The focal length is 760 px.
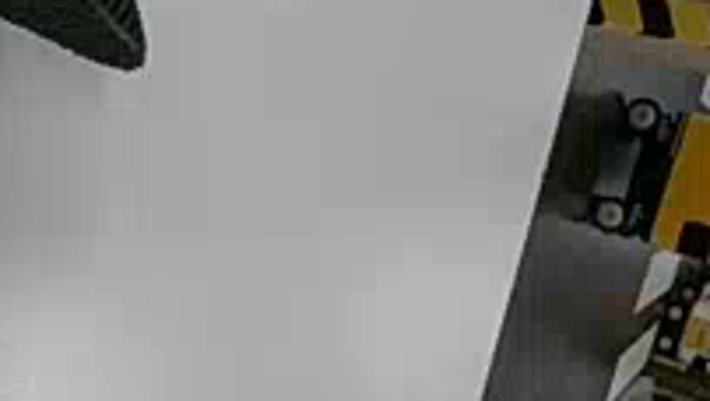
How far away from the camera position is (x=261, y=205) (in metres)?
0.278

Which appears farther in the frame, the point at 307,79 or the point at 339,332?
the point at 339,332

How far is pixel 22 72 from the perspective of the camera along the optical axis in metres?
0.189

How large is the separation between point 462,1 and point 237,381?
0.651ft

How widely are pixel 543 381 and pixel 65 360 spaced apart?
418.2 centimetres

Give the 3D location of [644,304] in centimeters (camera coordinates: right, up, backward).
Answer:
(256.5, -91.4, -643.9)

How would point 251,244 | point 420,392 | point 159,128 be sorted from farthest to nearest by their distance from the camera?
point 420,392 → point 251,244 → point 159,128

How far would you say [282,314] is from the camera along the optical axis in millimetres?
309

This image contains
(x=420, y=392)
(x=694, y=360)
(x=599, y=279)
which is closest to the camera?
(x=420, y=392)

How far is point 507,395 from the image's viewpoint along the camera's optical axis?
3.610 m

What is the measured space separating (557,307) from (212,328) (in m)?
3.901

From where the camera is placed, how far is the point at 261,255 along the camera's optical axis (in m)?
0.286

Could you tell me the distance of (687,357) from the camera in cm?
787.3

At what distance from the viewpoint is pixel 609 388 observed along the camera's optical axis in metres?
6.143

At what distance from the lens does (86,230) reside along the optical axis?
216mm

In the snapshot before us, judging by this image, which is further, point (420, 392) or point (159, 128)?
point (420, 392)

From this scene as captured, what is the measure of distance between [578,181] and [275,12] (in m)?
3.516

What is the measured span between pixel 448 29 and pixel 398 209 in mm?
86

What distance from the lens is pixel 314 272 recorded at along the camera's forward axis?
1.045 ft

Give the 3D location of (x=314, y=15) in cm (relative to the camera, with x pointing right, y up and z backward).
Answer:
(-1.3, 6.3, -27.2)

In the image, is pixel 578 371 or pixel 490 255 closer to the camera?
pixel 490 255

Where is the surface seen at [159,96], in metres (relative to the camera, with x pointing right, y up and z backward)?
(-0.054, 0.029, -0.225)

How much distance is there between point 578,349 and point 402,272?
180.74 inches
